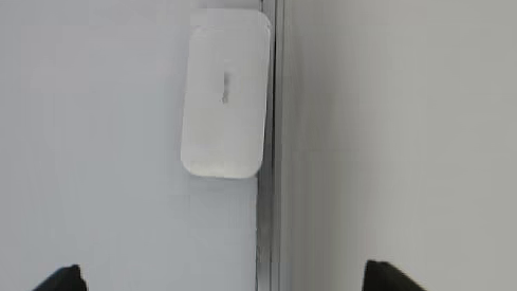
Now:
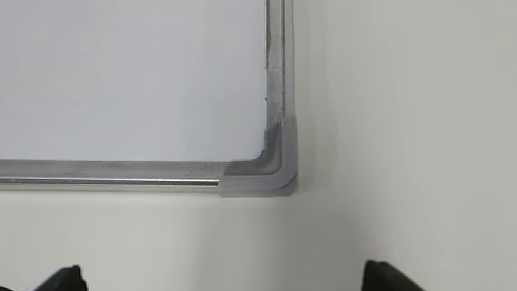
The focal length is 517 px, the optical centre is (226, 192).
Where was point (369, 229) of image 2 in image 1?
out of view
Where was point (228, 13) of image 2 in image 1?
[225, 236]
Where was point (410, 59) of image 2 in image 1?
hidden
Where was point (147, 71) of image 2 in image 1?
[156, 289]
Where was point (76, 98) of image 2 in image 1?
out of view
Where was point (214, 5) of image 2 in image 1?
[212, 228]
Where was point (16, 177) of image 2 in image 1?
out of view
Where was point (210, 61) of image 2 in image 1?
[209, 282]
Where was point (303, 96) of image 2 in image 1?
out of view
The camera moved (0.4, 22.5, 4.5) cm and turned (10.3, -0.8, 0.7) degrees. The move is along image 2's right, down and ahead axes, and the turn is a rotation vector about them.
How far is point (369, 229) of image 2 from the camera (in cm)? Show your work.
In image 1: out of view, so can't triangulate
Estimated depth ~ 30.6 cm
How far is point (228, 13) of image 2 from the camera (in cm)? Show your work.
In image 1: (225, 236)
Lens distortion: small
Without the rotation = (225, 236) rotated by (-10.3, 0.8, -0.7) degrees = (233, 332)
Shift in y = 332 - 13 = 319 px
Pixels from centre = 332 - 192 = 140 px
Depth = (focal length * move down - pixels from centre * move ahead) / shift = (517 * 22.5 - 140 * 4.5) / 319 = (11632.5 - 630) / 319 = 11002.5 / 319 = 34.5 cm
